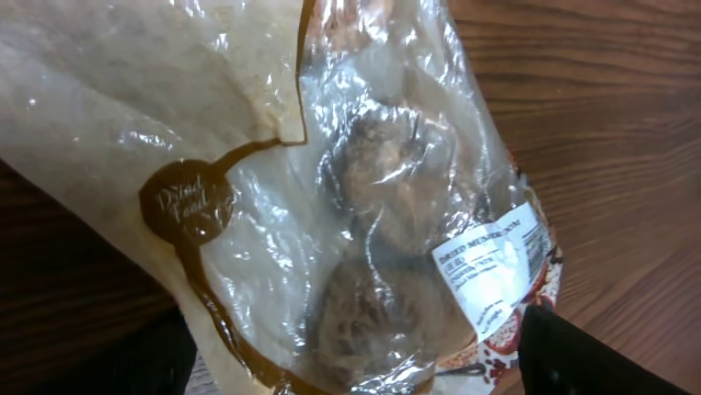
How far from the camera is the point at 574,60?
0.18m

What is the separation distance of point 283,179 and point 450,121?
5.8 cm

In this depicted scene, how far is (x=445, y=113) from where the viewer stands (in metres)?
0.12

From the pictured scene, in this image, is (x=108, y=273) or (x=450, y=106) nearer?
(x=108, y=273)

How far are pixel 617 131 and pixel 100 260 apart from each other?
9.78 inches

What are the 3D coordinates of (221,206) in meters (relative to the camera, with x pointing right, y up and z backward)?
(-0.033, -0.002, -0.090)

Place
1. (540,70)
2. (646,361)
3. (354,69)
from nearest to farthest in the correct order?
1. (354,69)
2. (540,70)
3. (646,361)

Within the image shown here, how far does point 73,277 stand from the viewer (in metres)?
0.09

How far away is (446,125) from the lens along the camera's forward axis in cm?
11.7

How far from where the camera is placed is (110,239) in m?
0.09

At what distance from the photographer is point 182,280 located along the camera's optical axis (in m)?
0.09

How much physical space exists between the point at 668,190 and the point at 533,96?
15.1 centimetres

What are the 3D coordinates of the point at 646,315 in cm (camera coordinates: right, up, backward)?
(20.1, -8.0, -24.0)

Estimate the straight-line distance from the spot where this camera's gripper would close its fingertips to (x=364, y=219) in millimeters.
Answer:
31

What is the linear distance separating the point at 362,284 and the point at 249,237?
0.04m

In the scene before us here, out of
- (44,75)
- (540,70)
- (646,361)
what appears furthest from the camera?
(646,361)

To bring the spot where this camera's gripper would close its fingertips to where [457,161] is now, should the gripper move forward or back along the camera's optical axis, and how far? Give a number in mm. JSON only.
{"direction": "forward", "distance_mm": 20}

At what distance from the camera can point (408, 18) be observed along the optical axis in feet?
0.38

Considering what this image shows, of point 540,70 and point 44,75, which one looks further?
point 540,70

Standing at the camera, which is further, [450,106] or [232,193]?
[450,106]

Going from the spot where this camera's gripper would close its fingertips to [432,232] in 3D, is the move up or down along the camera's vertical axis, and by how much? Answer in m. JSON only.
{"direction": "up", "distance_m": 0.023}

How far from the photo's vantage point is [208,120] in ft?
0.31

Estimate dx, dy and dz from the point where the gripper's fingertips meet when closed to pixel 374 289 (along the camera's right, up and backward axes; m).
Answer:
(0.008, 0.007, -0.009)

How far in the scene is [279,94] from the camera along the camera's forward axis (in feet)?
0.33

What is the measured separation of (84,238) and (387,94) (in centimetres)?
9.4

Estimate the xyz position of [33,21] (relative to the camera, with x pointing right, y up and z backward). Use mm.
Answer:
(-74, 41, -82)

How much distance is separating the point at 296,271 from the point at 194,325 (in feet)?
0.09
